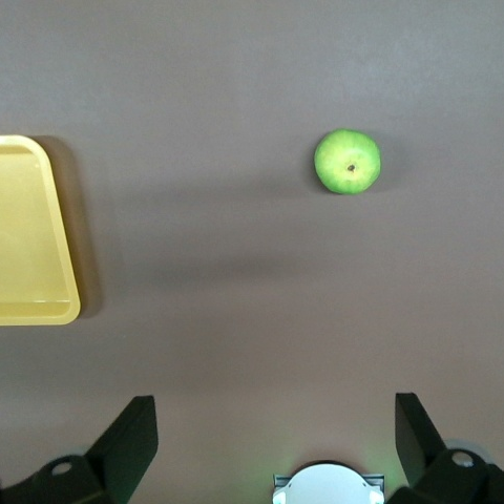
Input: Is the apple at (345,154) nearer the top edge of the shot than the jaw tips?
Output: yes
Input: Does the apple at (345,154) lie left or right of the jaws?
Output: right
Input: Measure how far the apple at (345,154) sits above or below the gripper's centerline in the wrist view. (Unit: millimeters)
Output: 135 up
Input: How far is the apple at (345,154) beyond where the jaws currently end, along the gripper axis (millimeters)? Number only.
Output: 305
